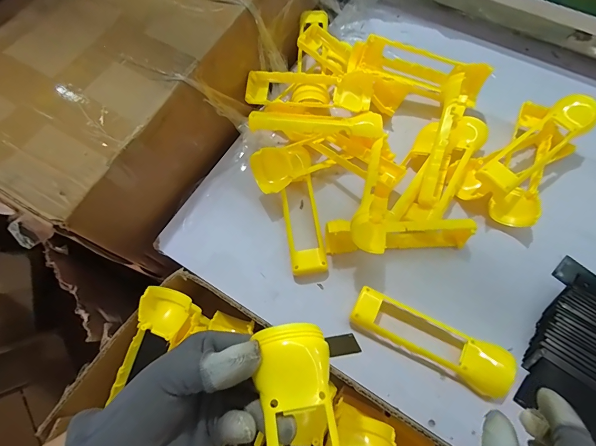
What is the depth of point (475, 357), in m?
0.333
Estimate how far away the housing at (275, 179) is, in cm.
39.2
